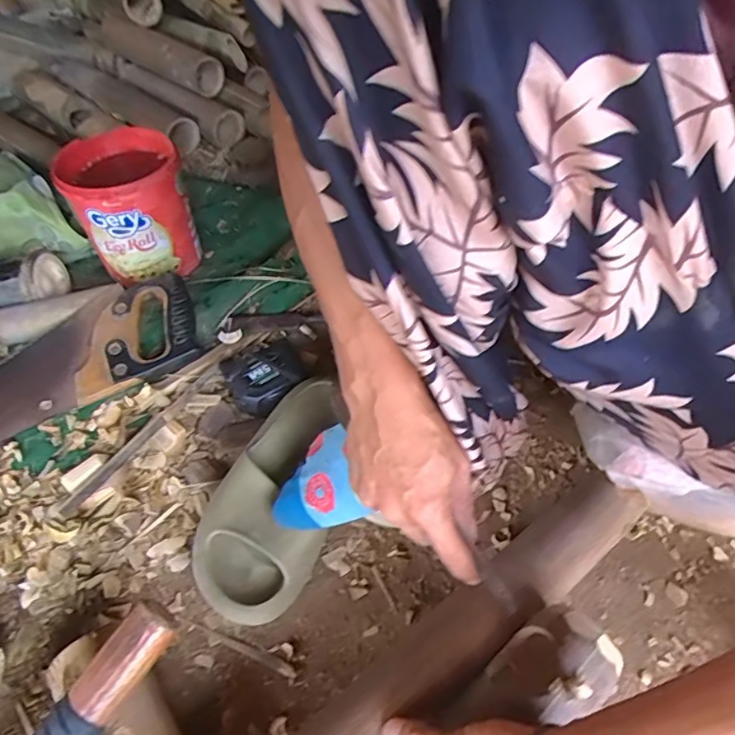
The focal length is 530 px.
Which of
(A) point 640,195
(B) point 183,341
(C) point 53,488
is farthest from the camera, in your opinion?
(B) point 183,341

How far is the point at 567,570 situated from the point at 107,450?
46.0cm

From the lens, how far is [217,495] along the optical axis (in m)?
0.491

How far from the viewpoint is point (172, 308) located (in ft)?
1.986

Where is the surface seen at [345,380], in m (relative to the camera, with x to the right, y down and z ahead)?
(-0.015, 0.009, 0.356)

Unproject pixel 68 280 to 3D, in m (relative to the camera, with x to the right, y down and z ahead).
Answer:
(-0.395, -0.115, 0.696)

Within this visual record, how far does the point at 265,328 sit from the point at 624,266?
47.8 centimetres

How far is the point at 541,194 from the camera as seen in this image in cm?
19.3

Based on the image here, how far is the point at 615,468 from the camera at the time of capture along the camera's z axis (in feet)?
1.503

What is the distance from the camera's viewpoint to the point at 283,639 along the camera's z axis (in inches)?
17.94

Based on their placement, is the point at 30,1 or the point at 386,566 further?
the point at 30,1

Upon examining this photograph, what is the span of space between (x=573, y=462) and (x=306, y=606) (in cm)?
30.0

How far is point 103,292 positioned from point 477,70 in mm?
578

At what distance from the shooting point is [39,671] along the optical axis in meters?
0.445

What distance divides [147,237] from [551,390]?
1.691ft

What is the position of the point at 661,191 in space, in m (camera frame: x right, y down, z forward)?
(0.112, -0.067, 0.201)

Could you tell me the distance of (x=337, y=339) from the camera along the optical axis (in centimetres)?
35.2

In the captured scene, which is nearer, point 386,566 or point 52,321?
point 386,566

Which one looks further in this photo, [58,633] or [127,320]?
[127,320]

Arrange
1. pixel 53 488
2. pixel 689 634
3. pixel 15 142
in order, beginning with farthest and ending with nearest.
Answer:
pixel 15 142, pixel 53 488, pixel 689 634

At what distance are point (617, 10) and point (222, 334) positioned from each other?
54.3 cm

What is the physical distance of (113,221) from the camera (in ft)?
2.016

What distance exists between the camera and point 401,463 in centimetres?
33.9
